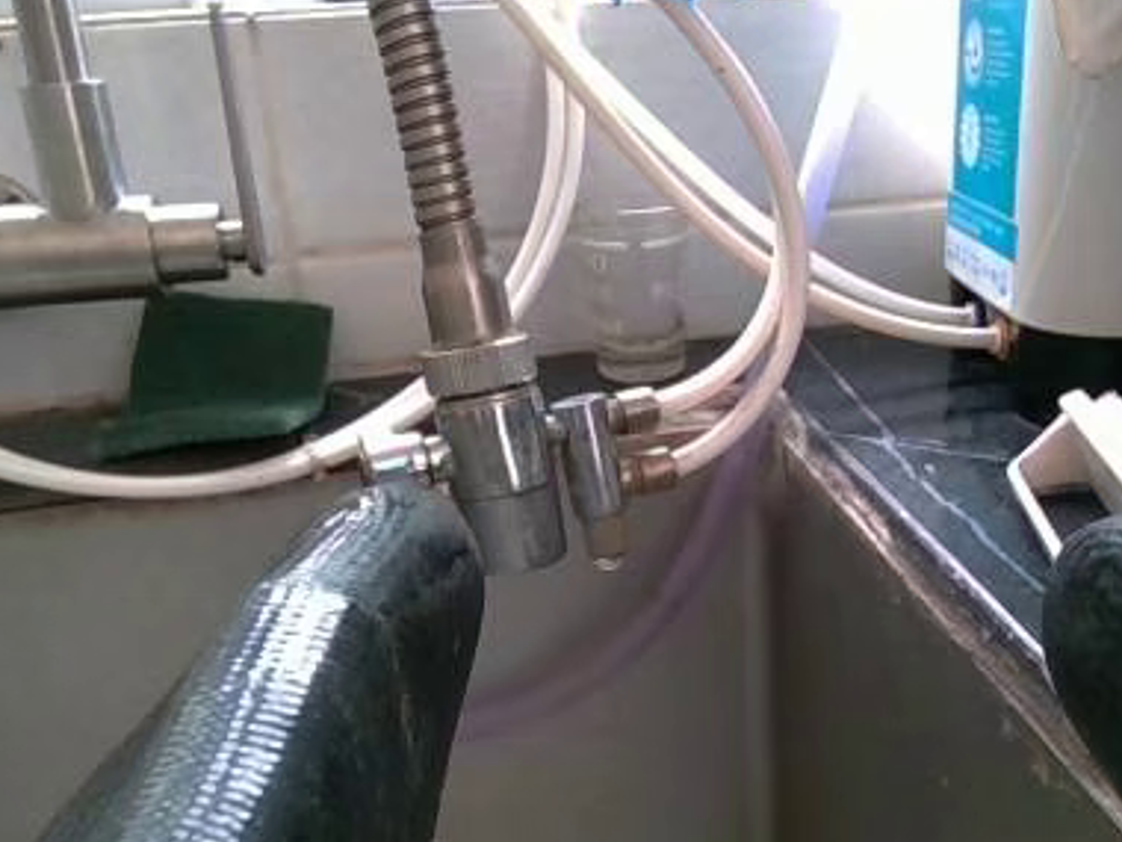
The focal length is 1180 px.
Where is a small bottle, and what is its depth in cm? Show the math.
Position in the image: (633, 246)
Endpoints: (586, 296), (680, 296)
Apparent span = 680 - 586 = 94 px
True span: about 3.2 cm
Depth = focal length * true span / apparent span = 1180 * 3.2 / 94 = 40.2 cm
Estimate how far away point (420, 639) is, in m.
0.086
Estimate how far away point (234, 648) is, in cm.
6.9
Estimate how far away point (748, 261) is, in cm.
35.2
